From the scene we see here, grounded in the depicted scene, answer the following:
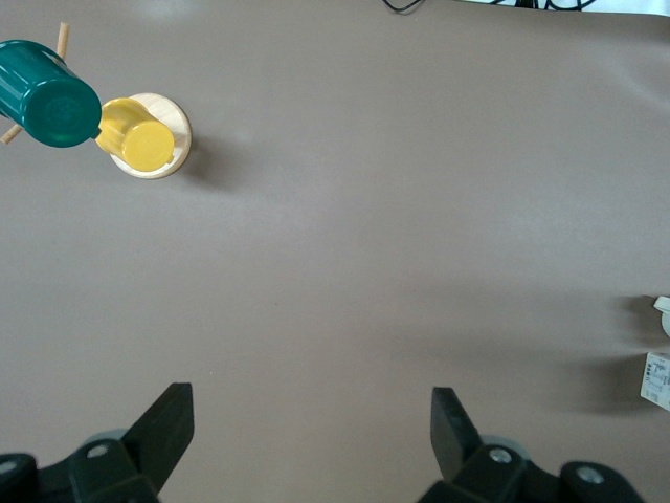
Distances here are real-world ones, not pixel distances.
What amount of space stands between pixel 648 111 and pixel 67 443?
1.061 m

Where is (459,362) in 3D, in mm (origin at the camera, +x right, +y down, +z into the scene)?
(190, 167, 637)

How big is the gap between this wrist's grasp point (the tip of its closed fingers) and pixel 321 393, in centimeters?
51.0

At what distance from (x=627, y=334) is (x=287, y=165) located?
59.1 centimetres

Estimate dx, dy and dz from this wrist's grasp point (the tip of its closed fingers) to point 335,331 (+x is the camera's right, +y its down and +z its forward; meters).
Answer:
(0.006, 0.057, 0.478)

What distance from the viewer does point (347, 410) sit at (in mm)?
649

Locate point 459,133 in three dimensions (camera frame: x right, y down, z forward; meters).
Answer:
(0.184, -0.187, 0.617)

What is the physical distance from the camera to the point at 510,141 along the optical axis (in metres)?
0.615

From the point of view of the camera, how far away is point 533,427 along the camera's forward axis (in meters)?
0.639

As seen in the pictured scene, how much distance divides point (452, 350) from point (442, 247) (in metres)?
0.162

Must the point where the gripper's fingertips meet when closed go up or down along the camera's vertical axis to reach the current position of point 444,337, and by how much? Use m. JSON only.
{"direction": "down", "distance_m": 0.066}

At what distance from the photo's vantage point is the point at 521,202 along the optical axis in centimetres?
61.9

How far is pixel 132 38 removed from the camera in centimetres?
62.7

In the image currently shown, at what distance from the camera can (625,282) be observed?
0.620 metres

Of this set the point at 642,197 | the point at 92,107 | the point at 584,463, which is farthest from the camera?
the point at 642,197

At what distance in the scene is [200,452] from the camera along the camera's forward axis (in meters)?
0.663

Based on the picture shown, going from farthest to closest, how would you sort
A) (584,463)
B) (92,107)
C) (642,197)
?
1. (642,197)
2. (92,107)
3. (584,463)

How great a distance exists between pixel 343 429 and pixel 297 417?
0.076m

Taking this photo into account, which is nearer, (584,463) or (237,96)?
(584,463)

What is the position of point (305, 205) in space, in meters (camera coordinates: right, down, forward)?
(-0.052, -0.078, 0.633)

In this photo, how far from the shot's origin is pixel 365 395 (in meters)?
0.646

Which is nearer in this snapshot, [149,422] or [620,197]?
[149,422]

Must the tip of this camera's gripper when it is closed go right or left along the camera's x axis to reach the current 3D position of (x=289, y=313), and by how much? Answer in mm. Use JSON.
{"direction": "left", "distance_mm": 67}

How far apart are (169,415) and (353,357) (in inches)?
20.92

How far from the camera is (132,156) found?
485mm

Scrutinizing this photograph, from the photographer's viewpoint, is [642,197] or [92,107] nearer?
[92,107]

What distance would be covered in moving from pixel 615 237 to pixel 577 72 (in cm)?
25.6
